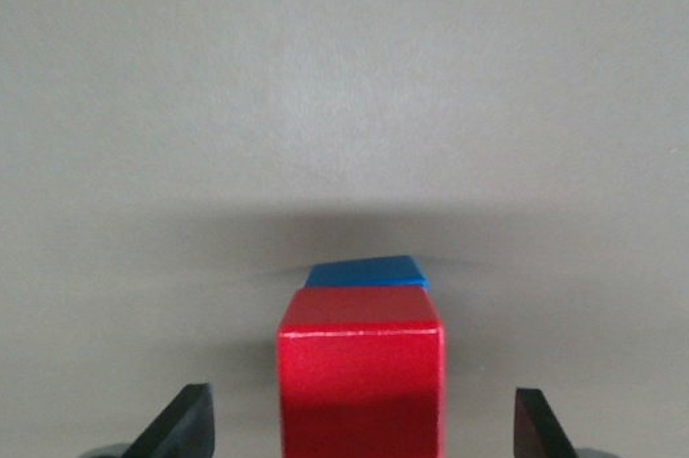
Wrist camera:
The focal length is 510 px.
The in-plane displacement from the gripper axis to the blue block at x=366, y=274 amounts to 4 mm left and 28 mm up.
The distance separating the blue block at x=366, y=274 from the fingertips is 62 mm.
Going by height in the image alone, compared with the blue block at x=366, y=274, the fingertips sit lower.
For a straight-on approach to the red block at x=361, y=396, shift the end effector 1 mm left and 7 mm up.
